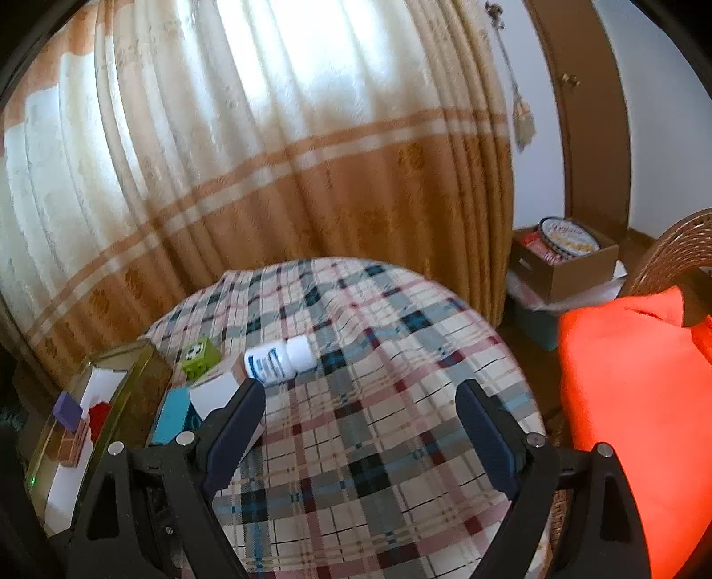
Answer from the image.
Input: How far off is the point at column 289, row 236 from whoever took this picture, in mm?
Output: approximately 549 mm
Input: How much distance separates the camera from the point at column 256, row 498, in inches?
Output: approximately 5.5 in
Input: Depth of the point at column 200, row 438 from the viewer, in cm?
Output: approximately 6.8 cm
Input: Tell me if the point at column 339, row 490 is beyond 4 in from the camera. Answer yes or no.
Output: yes
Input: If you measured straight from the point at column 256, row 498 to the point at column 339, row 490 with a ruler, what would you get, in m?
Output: approximately 0.061 m
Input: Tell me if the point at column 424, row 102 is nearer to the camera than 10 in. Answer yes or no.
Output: no
